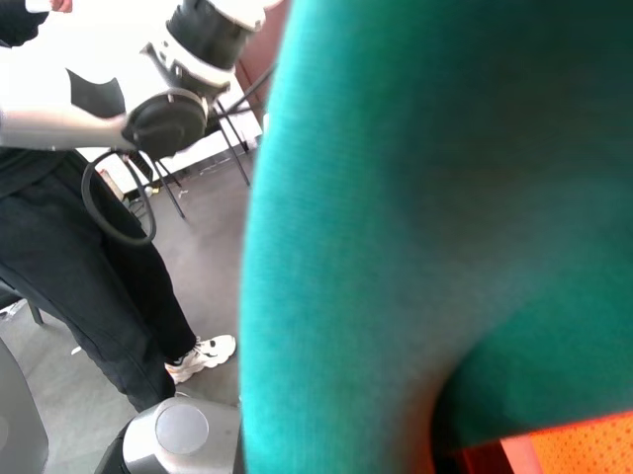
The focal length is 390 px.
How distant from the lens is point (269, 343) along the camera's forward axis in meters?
0.05

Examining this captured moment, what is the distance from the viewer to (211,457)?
0.35m

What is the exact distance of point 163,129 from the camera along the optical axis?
301mm

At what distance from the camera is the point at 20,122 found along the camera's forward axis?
26.2cm

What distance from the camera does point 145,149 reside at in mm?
304

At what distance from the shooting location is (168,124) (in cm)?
30.0

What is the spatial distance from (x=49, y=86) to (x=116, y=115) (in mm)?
45

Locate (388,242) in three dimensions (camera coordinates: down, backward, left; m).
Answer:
(0.001, -0.050, -0.010)

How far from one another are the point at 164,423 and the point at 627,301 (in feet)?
1.24

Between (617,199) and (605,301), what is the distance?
14mm

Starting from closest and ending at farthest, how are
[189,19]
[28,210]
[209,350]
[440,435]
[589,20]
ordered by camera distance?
1. [589,20]
2. [440,435]
3. [189,19]
4. [28,210]
5. [209,350]

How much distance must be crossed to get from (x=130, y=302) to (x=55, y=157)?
1.135ft

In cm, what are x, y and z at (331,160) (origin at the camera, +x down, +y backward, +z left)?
(-1.0, -5.0, -0.3)

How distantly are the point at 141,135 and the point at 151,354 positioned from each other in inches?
30.30

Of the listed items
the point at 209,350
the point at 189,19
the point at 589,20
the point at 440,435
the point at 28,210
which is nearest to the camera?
the point at 589,20

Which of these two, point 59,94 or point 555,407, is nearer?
point 555,407

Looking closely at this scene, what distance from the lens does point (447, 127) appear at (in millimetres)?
46

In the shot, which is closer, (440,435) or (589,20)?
(589,20)

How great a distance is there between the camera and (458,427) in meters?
0.06

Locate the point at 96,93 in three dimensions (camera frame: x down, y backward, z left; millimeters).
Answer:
(-109, -292, 162)

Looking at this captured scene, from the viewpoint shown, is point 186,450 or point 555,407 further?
point 186,450

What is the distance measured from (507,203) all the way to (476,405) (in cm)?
3.3

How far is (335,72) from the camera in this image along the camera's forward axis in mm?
47
